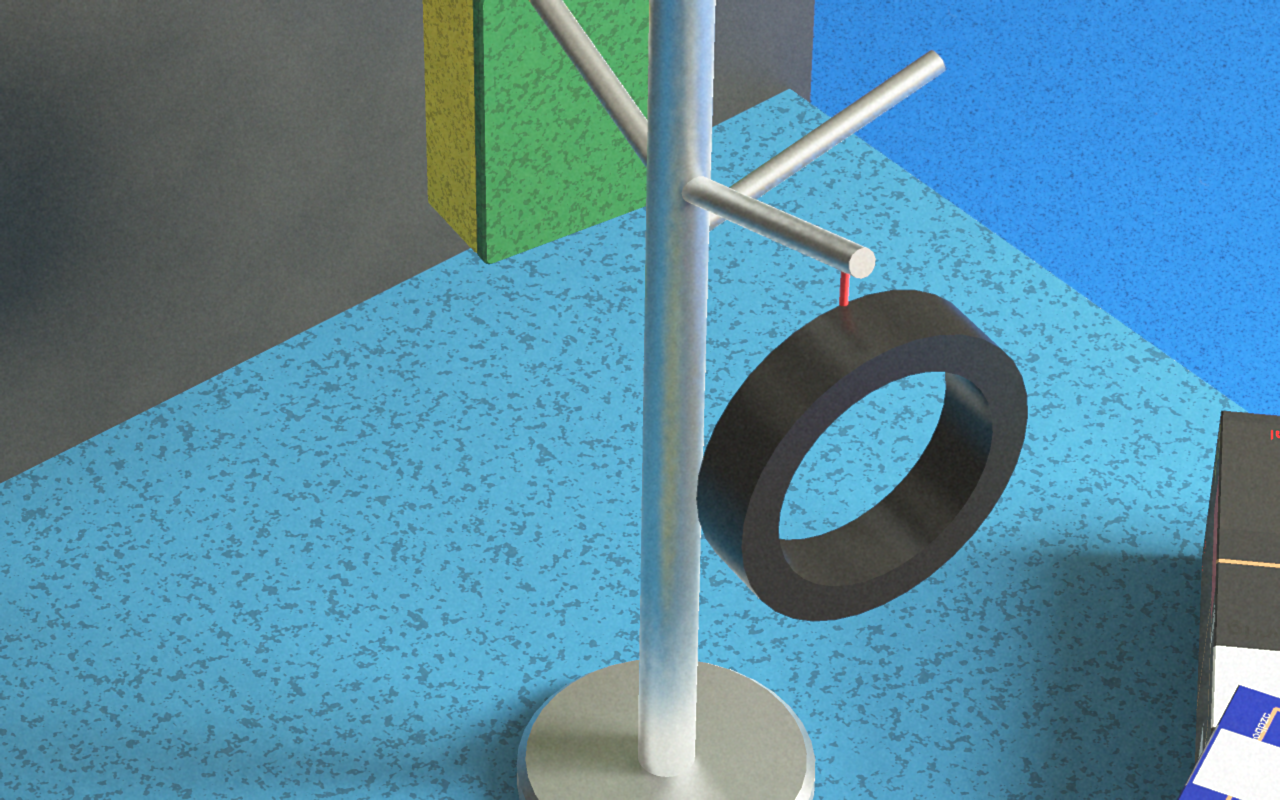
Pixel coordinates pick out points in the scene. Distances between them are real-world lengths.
(1) How far is pixel column 747, row 358 away from pixel column 783, row 513? Roughly is fine.
Solution: 0.1 m
(2) how far pixel column 478, row 75 from pixel column 809, row 547
A. 0.2 m B. 0.9 m C. 2.0 m D. 0.4 m
Solution: A. 0.2 m
(3) Tell me which of pixel column 752, row 601 and pixel column 809, row 547 is more distant from the lens.
A. pixel column 752, row 601 B. pixel column 809, row 547
Solution: A. pixel column 752, row 601
(4) In terms of depth, which comes first from the camera: pixel column 747, row 358 or pixel column 478, row 75?
A. pixel column 747, row 358 B. pixel column 478, row 75
Solution: B. pixel column 478, row 75
(5) Estimate, in the real 3D scene, the distance from pixel column 548, row 226 to pixel column 752, row 601. Roughly is fine.
Solution: 0.2 m
(6) Give me the range from the camera to pixel column 548, row 226.
A. 0.8 m B. 1.5 m
Solution: B. 1.5 m
(7) distance camera pixel column 783, row 513
A. 1.0 m B. 1.6 m
Solution: B. 1.6 m
